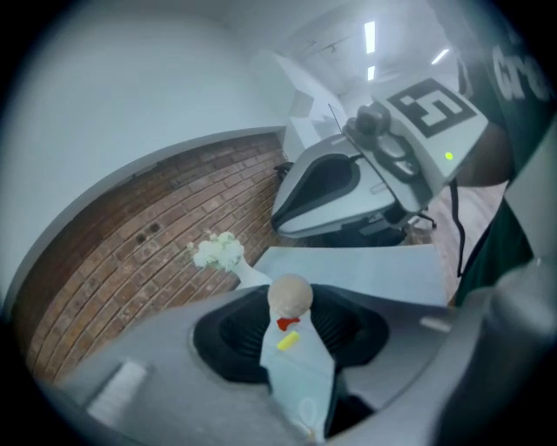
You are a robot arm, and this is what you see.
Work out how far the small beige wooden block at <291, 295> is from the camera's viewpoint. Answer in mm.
87 millimetres
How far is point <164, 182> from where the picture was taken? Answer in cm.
44.0 centimetres
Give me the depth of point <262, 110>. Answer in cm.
72.9 centimetres
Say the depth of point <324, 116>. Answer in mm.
1596 millimetres
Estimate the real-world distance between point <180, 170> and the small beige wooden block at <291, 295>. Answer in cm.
69.6 centimetres
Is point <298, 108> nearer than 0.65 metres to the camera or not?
No
